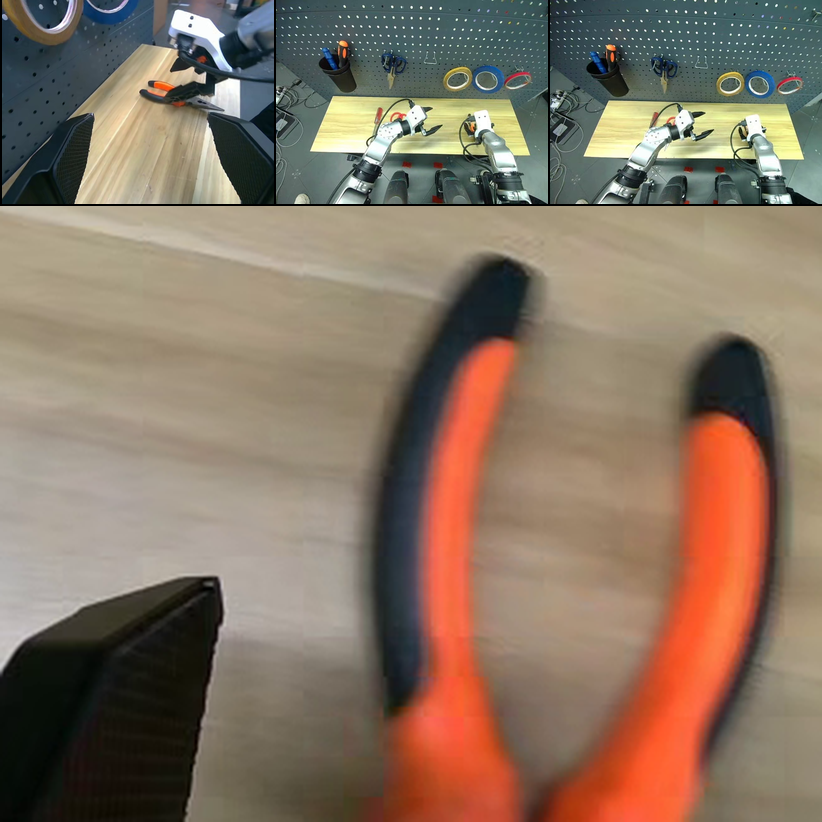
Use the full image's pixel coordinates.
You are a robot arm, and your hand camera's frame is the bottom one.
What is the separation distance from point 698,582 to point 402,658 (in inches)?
1.88

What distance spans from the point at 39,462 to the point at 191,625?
0.069 meters

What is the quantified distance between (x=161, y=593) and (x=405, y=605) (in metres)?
0.047

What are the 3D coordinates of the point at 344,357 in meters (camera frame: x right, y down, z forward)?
(-0.011, -0.026, 0.166)

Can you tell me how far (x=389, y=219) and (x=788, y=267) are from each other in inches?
3.14

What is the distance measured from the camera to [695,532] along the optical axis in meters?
0.155

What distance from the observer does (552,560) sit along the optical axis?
0.533 feet

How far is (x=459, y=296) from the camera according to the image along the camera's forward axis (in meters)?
0.155

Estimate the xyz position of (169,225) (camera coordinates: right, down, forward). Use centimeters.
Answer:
(-4.1, -4.9, 16.8)

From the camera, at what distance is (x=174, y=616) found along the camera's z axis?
90 millimetres

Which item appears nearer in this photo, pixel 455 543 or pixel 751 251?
pixel 455 543

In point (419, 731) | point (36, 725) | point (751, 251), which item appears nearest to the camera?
point (36, 725)

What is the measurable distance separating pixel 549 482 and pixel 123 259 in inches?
3.13

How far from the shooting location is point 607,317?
178mm

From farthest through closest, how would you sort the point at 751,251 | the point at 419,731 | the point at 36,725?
the point at 751,251 → the point at 419,731 → the point at 36,725

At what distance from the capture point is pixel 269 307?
167 mm

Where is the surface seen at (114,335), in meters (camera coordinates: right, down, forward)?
(-0.047, -0.029, 0.160)

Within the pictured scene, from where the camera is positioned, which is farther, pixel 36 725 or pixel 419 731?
pixel 419 731

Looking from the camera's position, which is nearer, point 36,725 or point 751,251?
point 36,725

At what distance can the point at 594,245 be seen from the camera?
0.598 ft

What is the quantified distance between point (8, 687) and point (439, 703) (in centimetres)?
7.2

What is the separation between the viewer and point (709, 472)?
0.156 m

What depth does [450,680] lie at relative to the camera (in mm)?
137
